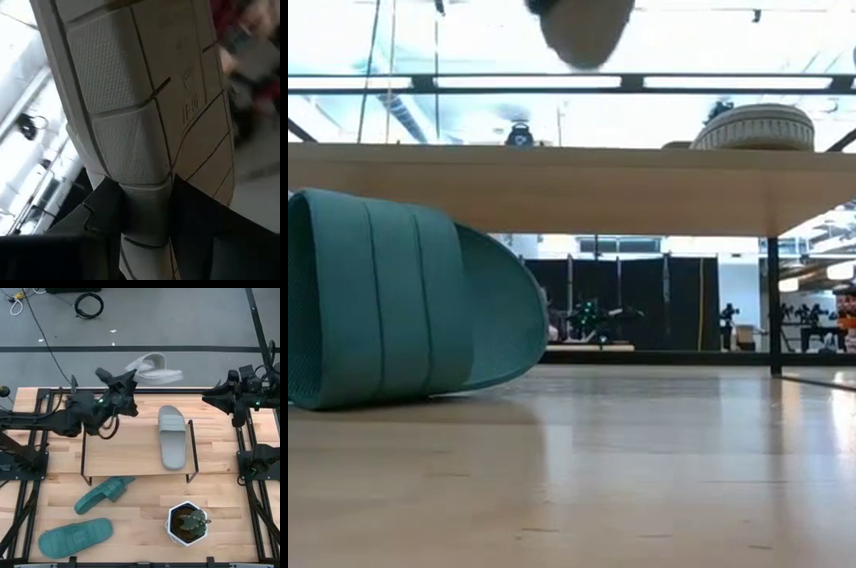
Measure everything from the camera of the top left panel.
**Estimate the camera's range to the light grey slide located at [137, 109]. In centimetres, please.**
~8 centimetres

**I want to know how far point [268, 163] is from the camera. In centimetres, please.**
~255 centimetres

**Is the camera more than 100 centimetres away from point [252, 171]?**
yes

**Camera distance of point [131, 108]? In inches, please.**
~3 inches

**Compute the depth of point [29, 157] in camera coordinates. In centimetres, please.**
~443 centimetres

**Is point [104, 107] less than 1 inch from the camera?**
no

